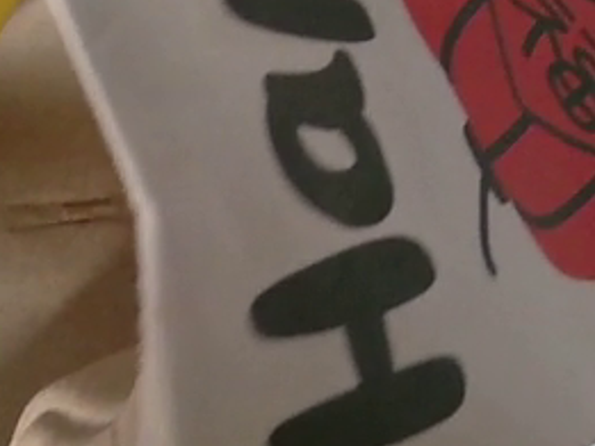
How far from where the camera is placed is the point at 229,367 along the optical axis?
0.238 feet

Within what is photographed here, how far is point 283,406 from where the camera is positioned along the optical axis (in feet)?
0.242

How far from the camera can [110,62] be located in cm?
7.3

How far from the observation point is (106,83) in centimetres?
7.2
